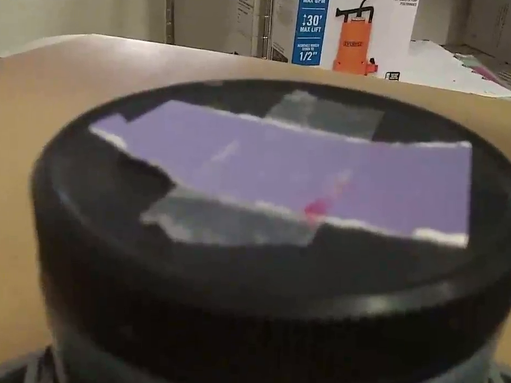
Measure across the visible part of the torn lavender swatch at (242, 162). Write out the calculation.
Actual span: about 5.0 cm
Edge pixels: (113, 144), (469, 195)
Span in the image = sqrt((469 - 113)^2 + (195 - 144)^2) = 360 px
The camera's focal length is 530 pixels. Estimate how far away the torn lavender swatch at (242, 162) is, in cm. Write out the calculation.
Depth = focal length * actual span / span in the image = 530 * 5.0 / 360 = 7.4 cm
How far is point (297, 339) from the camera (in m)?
0.054
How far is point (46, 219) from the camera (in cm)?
6.2
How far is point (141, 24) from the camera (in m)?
1.049
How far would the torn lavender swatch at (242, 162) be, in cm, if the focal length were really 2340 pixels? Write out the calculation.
Depth = focal length * actual span / span in the image = 2340 * 5.0 / 360 = 32.5 cm
